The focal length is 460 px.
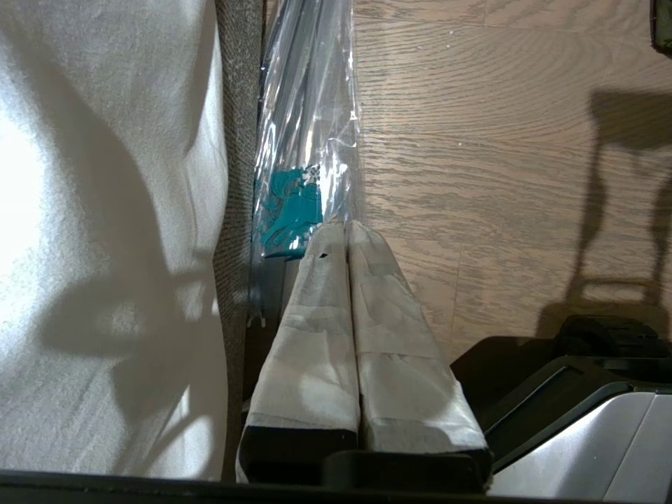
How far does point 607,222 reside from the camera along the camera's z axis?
0.592m

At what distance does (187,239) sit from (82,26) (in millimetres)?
86

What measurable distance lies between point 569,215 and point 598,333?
0.149m

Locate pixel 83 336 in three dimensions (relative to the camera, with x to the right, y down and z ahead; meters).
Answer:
(-0.079, 0.026, 0.136)

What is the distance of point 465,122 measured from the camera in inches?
22.41

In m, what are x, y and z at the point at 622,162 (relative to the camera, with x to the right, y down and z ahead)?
(0.351, -0.110, 0.584)

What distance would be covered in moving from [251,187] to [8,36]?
33.1 centimetres

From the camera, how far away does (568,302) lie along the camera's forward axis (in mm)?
602

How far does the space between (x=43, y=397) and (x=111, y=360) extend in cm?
2.7

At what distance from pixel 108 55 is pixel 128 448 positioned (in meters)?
0.149

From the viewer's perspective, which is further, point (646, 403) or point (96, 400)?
point (646, 403)

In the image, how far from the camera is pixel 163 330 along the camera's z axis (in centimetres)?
18.2

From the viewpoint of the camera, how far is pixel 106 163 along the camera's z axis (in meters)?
0.143

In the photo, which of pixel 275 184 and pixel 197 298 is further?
pixel 275 184

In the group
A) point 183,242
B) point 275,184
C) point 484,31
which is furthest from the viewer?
point 484,31

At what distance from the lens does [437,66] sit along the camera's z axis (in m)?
0.560

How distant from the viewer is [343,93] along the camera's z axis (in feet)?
1.745

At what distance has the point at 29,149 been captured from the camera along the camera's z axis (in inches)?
4.34

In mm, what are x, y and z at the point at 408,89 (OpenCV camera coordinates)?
(87, -197, 562)

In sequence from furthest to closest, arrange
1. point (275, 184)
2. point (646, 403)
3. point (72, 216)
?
point (275, 184), point (646, 403), point (72, 216)

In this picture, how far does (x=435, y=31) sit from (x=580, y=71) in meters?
0.181

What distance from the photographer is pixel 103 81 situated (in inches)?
5.54

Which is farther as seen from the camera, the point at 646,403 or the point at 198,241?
the point at 646,403
